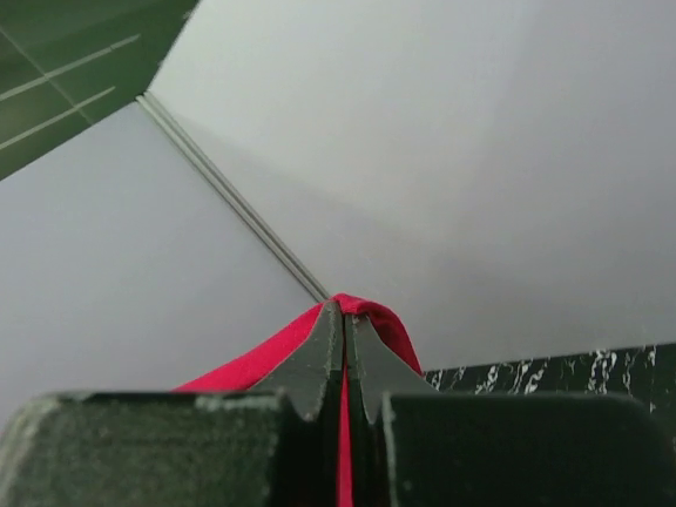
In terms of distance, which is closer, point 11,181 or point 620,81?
point 620,81

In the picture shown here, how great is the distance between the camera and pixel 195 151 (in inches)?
41.23

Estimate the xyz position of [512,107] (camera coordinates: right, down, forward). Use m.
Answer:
(0.244, -0.205, 0.635)

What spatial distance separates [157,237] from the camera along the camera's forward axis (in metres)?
0.989

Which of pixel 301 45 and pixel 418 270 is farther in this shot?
pixel 418 270

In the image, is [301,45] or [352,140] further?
[352,140]

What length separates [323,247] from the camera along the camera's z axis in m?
1.051

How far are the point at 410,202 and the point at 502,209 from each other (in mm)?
167

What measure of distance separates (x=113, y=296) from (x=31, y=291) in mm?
136

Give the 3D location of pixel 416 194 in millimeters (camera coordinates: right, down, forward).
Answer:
(139, -106, 818)

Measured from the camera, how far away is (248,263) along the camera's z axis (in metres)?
1.086

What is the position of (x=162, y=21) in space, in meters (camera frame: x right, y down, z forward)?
(-1.075, -1.421, 2.820)

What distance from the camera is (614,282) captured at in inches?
28.82

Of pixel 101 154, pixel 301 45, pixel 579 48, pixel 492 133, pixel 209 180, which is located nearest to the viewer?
pixel 579 48

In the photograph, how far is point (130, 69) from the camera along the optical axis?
9.042 ft

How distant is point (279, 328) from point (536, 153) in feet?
2.243

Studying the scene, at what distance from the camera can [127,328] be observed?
2.992 ft

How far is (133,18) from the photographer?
8.986 feet

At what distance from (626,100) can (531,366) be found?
0.566m

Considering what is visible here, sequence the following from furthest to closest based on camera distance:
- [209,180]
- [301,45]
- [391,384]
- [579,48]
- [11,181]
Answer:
[209,180] → [11,181] → [301,45] → [579,48] → [391,384]

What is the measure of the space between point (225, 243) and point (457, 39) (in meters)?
0.673

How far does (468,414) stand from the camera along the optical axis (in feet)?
0.108

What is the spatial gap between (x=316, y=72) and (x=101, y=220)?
53.2cm
